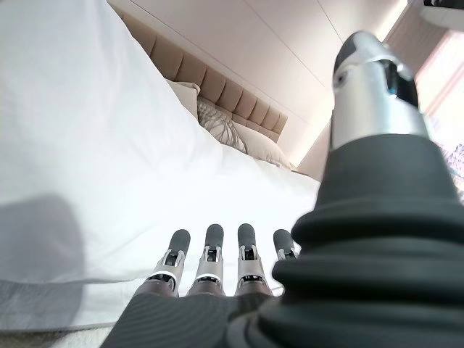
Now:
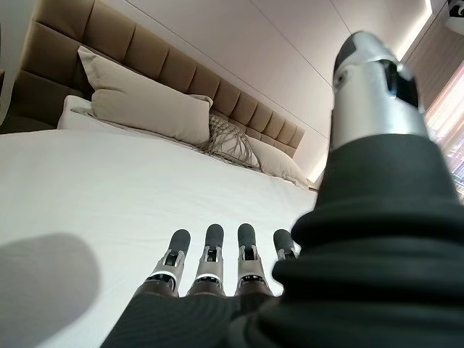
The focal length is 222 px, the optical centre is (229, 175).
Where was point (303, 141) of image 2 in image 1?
[286, 126]
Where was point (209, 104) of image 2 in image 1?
[197, 91]
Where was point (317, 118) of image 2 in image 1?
[300, 104]
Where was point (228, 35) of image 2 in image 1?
[213, 22]
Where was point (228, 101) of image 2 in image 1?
[215, 88]
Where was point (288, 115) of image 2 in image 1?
[272, 102]
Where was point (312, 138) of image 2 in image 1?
[295, 124]
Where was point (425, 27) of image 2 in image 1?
[401, 16]
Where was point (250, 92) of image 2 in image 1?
[236, 79]
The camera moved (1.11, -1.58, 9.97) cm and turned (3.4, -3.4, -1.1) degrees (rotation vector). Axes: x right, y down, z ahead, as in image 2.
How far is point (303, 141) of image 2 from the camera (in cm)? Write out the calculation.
Same point in image 1: (286, 126)
Lens distortion: small
Corrected for the turn = (286, 126) rotated by (-3.4, 3.4, 1.1) degrees = (300, 140)
Disparity in x = 300 − 303 = -3 px, too small to triangulate
Estimated depth ≈ 230.7 cm
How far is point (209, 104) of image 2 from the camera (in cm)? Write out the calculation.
Same point in image 1: (197, 91)
Lens distortion: small
Corrected for the turn = (197, 91) rotated by (-3.4, 3.4, 1.1) degrees = (212, 106)
Disparity in x = 212 − 209 = 3 px, too small to triangulate
Estimated depth ≈ 139.4 cm
